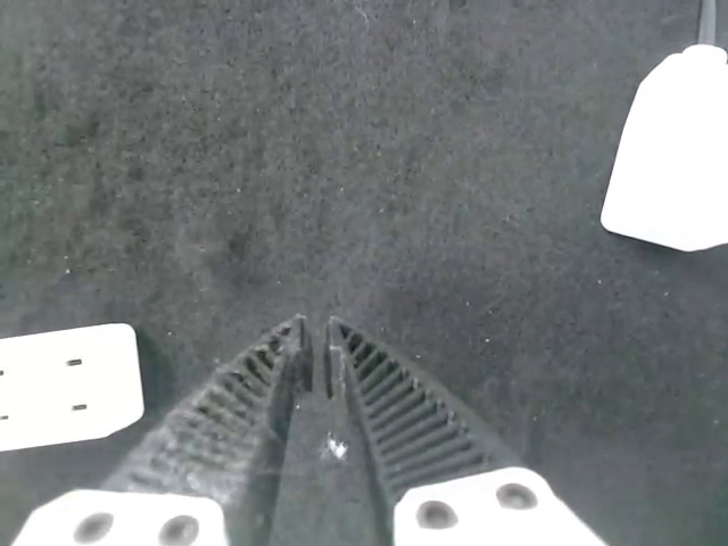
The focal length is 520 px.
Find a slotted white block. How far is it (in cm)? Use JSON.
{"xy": [69, 381], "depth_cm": 14.8}
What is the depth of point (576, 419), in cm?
14.6
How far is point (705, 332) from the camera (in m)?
0.146
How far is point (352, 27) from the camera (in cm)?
16.1
